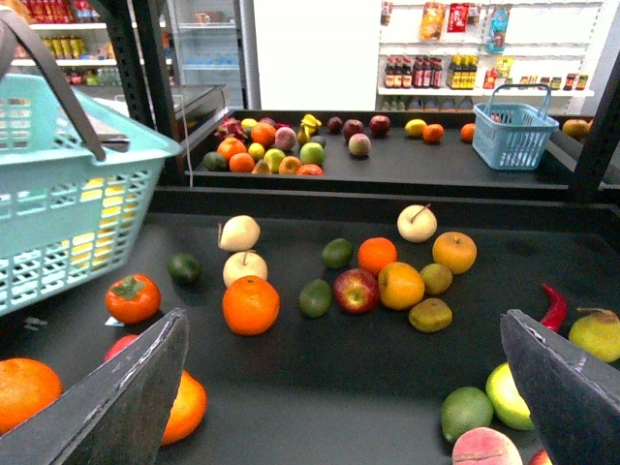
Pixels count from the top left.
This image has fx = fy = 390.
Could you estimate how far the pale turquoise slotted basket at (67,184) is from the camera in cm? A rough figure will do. 40 centimetres
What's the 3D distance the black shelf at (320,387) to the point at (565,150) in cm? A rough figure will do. 125 centimetres
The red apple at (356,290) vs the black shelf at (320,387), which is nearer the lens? the black shelf
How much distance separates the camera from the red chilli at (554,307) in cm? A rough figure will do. 67 centimetres
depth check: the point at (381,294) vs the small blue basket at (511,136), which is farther the small blue basket at (511,136)
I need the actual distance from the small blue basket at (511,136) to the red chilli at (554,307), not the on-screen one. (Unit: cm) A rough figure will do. 74 centimetres
